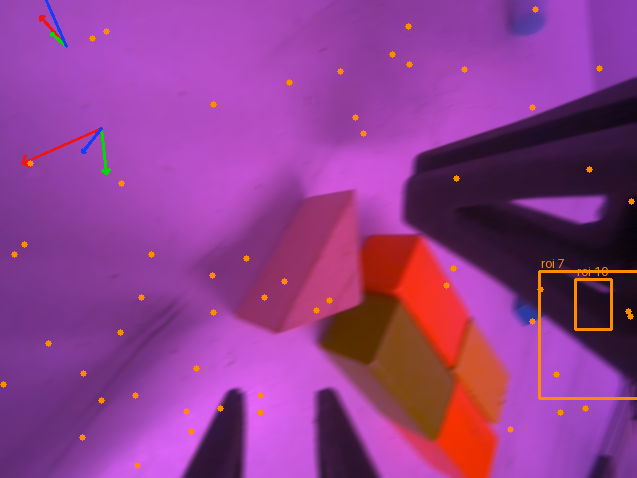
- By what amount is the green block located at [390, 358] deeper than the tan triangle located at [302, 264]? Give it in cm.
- Roughly 2.2 cm farther from the camera.
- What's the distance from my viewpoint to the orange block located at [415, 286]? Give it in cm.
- The orange block located at [415, 286] sits about 15.4 cm away.
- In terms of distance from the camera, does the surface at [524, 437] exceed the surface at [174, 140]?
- yes
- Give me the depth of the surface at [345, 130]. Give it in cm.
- The surface at [345, 130] sits about 16.7 cm away.
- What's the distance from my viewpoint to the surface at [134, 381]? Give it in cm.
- Maybe 10.3 cm.
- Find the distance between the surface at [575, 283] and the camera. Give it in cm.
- Depth: 10.4 cm.
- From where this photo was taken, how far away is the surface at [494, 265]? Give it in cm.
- 10.7 cm, roughly.
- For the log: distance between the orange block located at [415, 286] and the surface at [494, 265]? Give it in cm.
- The distance is about 5.0 cm.
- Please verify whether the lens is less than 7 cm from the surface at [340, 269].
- no
